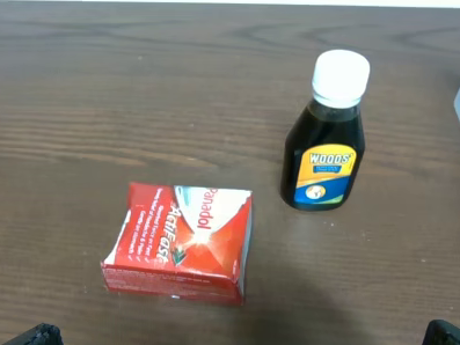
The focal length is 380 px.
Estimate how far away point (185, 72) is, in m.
0.416
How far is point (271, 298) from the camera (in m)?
0.237
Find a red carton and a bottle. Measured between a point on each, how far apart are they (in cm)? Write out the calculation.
Red carton: pixel (177, 256), depth ~ 21.9 cm
Bottle: pixel (325, 145), depth ~ 23.5 cm
Gap in the image plane ~ 11.2 cm
Depth gap = 23.5 - 21.9 = 1.6 cm
Total distance = sqrt(gap in the image plane**2 + depth gap**2) = sqrt(11.2**2 + 1.6**2) = 11.3 cm
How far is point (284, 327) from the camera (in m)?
0.225
